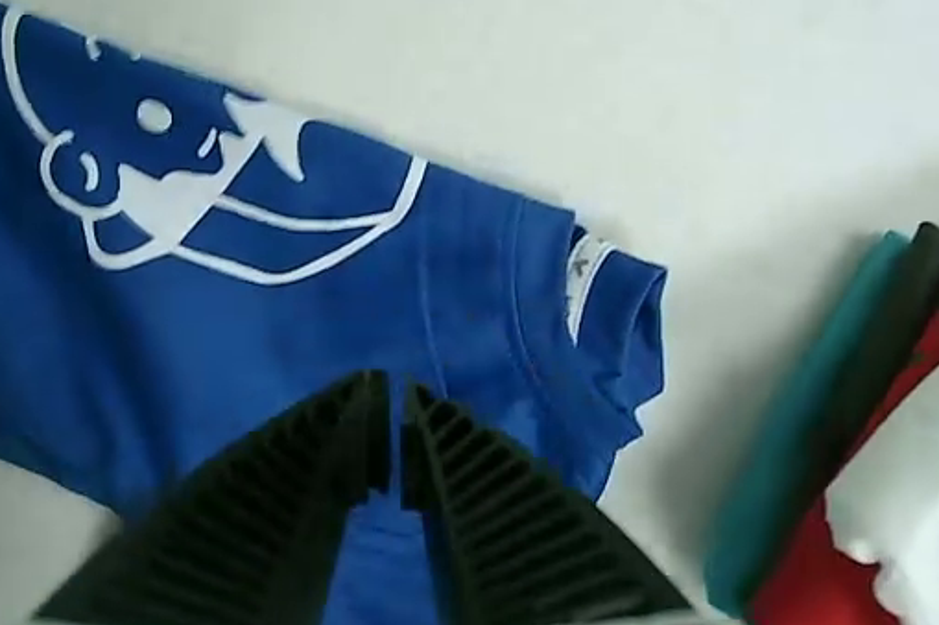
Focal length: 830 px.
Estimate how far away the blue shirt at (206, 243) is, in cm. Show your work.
Actual span ≈ 13.6 cm
Endpoints: (103, 503), (262, 102)
Span in the image = √((262 - 103)² + (503 - 102)²) = 431 px
Distance from the camera = focal length · actual span / span in the image = 830 · 13.6 / 431 = 26.2 cm
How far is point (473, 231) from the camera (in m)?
0.266
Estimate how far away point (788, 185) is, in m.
0.278
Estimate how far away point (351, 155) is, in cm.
26.5
